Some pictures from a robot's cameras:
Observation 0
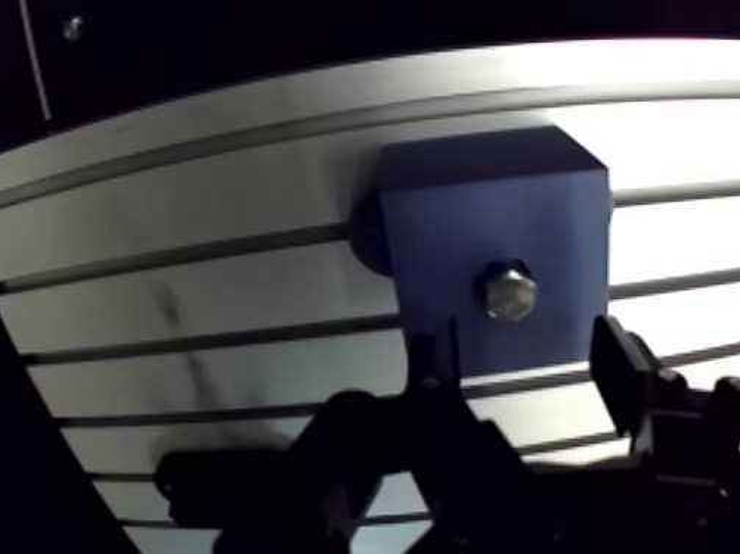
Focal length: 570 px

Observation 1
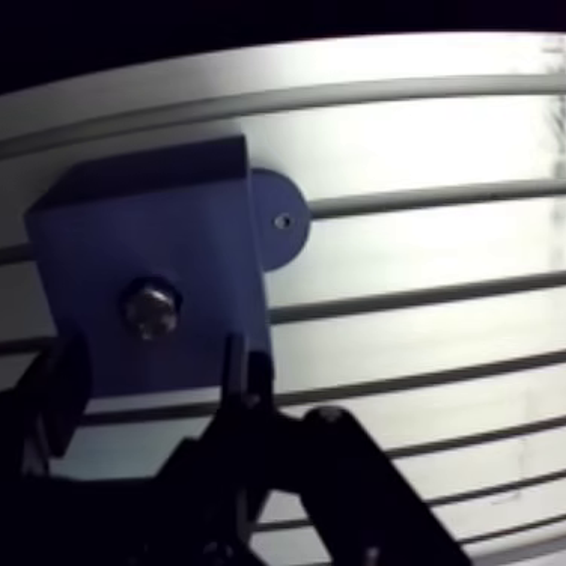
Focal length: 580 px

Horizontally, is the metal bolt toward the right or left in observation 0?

right

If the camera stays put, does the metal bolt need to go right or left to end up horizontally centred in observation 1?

right

